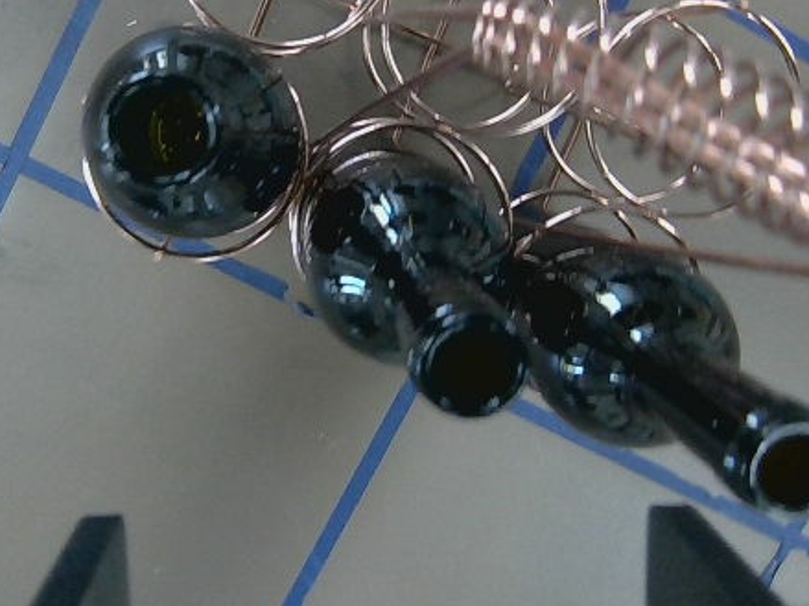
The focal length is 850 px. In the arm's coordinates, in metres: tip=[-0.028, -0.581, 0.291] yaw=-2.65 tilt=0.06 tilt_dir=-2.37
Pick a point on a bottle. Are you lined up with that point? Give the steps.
Bottle: at (192, 131)
Spot straight below the gripper: (311, 284)
Offset right in the image ≈ -0.043 m
Offset up in the image ≈ 0.078 m
Image right, in the arm's axes = (cos(yaw), sin(yaw)) = (cos(-2.65), sin(-2.65)) = (-0.882, -0.472)
Image up, in the arm's axes = (-sin(yaw), cos(yaw)) = (0.472, -0.882)
Move = offset right × image right + offset up × image up = -0.043 × (-0.882, -0.472) + 0.078 × (0.472, -0.882) = (0.075, -0.049) m
Target = tip + move = (-0.028, -0.581) + (0.075, -0.049) = (0.047, -0.630) m
Distance to move = √(0.075² + (-0.049)²) = 0.090 m
Lined up (within 0.02 m)? 0.090 ≥ 0.02, so no
